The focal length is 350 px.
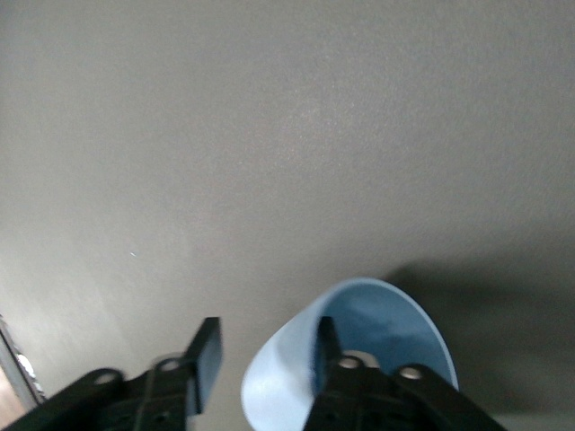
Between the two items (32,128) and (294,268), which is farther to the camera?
(32,128)

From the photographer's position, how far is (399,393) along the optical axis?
4.11 inches

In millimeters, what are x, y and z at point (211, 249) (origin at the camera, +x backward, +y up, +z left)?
(-267, -23, 60)

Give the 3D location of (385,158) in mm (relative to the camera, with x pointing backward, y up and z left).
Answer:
(-162, 28, -45)

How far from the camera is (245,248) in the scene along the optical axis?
0.795ft

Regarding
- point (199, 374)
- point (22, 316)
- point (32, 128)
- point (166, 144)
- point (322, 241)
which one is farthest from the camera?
point (22, 316)

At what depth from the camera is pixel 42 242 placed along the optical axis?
530 millimetres

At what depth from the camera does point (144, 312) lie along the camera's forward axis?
0.377 meters

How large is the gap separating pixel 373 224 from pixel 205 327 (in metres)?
0.094

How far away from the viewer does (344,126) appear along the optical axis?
17.0 cm

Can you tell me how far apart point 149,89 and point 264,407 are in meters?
0.225

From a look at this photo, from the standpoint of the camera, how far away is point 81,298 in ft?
1.628

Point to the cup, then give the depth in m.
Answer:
(386, 319), 0.177 m

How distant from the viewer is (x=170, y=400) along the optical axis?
9.2 centimetres

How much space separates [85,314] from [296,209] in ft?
1.490

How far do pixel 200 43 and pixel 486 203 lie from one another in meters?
0.182

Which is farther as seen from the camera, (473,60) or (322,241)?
(322,241)

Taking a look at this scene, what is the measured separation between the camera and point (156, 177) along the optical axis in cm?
28.4
